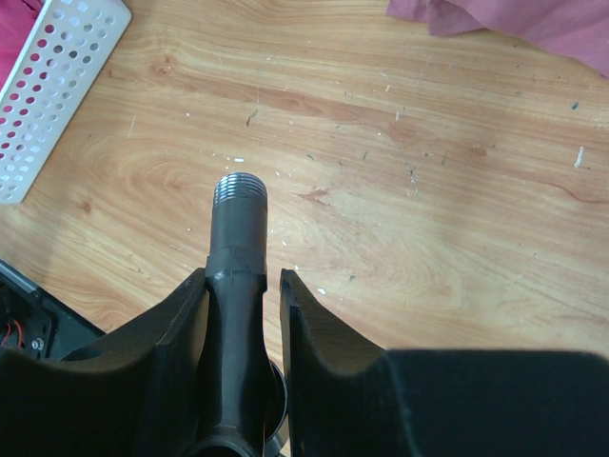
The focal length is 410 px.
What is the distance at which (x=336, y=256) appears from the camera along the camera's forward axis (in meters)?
0.300

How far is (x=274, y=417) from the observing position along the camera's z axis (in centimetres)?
10.6

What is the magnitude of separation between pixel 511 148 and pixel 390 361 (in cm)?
25.6

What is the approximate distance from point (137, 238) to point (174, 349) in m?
0.333

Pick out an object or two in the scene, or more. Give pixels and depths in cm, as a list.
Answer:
- tap (237,238): 12.9 cm

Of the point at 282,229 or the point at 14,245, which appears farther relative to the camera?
the point at 14,245

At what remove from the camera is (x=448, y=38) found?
268mm

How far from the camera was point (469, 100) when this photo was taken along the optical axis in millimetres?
264

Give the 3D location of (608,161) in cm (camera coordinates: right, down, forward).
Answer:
(16.4, -3.6, 23.7)

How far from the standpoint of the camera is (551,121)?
0.811 feet

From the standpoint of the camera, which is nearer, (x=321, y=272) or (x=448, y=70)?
(x=448, y=70)

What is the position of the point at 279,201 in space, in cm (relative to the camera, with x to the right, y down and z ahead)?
(-2.0, -2.1, 31.8)

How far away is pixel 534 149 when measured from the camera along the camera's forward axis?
251 mm

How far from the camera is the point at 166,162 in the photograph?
36.5cm

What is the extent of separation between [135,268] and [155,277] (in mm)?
27

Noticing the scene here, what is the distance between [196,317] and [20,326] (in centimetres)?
47.2

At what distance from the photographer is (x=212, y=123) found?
343 millimetres

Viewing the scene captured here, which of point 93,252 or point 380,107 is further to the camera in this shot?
point 93,252
